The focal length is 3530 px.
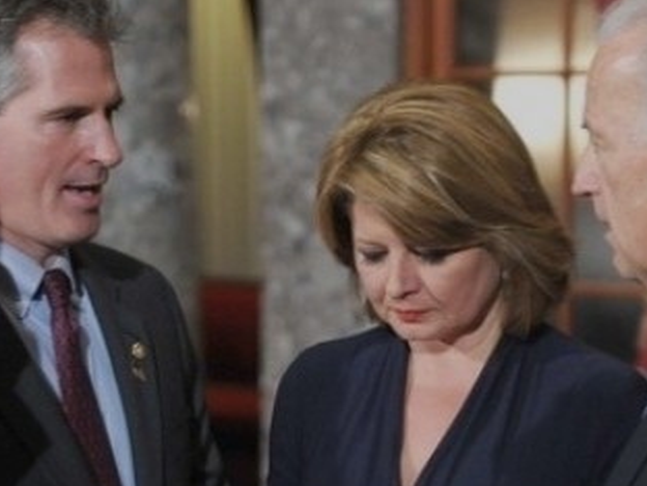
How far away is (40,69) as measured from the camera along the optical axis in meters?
4.11

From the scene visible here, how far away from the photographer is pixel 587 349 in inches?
188

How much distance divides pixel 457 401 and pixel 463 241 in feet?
0.76

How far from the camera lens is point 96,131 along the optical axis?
13.7 ft

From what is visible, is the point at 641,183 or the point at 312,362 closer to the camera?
the point at 641,183

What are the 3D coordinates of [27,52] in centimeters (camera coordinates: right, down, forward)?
(-34, -22, 410)

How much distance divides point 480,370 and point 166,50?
15.4ft

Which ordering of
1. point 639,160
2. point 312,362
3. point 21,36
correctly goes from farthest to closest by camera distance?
point 312,362 → point 21,36 → point 639,160

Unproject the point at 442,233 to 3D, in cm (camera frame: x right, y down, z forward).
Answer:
(16, -1, 461)

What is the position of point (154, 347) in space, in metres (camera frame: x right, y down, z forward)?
(-0.21, 0.13, 4.43)

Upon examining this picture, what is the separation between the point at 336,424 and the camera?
476 centimetres

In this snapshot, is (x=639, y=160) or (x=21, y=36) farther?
(x=21, y=36)

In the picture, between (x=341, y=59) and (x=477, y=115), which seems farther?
(x=341, y=59)

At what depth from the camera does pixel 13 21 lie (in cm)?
412

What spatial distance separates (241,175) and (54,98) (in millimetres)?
16402

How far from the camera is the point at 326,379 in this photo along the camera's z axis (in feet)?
15.8

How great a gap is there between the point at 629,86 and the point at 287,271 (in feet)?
19.2

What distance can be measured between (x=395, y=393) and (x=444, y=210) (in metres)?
0.31

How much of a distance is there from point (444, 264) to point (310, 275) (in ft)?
14.8

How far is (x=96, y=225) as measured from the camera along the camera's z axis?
13.8ft

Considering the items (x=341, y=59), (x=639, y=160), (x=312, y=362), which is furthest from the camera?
(x=341, y=59)

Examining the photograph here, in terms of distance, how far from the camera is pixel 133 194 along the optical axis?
9.24m

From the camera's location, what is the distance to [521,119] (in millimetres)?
9425
